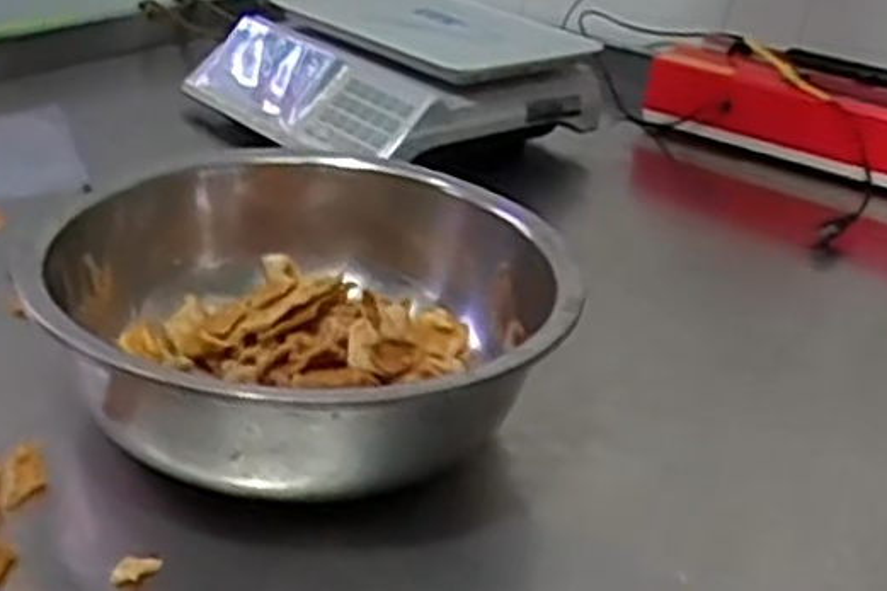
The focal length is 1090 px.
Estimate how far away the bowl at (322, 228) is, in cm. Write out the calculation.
Edge pixels: (16, 296), (585, 296)
True size ≈ 38.1 cm
Apparent size = 585 − 16 = 569 px
Distance = focal length × true size ÷ apparent size = 1090 × 38.1 ÷ 569 = 73.0 cm
